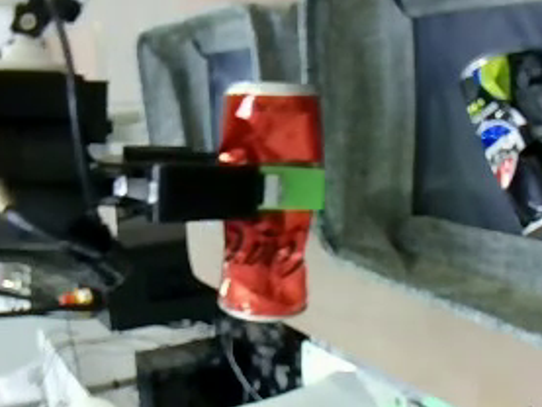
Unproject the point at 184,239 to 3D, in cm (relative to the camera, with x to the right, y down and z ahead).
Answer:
(-23.7, 9.9, 196.9)

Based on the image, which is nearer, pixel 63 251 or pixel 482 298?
pixel 63 251

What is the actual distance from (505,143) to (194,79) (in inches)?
20.86

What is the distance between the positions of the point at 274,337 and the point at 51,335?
0.86 m

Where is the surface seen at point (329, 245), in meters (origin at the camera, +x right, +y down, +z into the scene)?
(0.045, 0.032, 0.552)

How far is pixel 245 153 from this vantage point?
14.81 inches

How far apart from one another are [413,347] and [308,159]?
10.92 inches

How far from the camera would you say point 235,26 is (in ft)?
2.55

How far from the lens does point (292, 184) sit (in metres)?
0.36

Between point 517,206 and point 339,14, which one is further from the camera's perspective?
point 339,14

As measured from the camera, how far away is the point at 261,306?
1.274 feet

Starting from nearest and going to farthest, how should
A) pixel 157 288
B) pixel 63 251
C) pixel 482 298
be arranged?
pixel 63 251 → pixel 482 298 → pixel 157 288

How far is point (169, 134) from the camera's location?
87.2cm

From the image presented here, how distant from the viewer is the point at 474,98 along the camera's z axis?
430 mm

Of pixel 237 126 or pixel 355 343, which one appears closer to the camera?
pixel 237 126

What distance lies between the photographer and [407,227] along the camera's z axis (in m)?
0.56

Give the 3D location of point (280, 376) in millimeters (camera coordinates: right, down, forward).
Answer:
(39, 665, 2711)

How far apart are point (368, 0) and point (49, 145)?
0.32 meters

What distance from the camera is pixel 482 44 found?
47.7cm

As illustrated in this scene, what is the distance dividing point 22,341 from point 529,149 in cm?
247.5

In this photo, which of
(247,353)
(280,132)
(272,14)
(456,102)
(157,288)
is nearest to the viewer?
(280,132)

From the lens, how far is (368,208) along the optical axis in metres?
0.57

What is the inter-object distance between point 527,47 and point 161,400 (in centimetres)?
258.4
